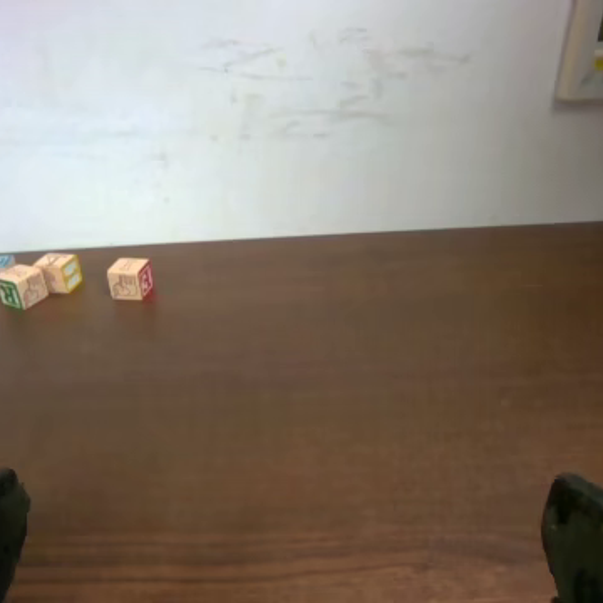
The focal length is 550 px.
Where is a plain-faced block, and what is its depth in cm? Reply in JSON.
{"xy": [131, 268], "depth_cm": 50.2}
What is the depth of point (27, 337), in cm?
46.1
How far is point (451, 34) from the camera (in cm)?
53.5
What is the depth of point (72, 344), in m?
0.450
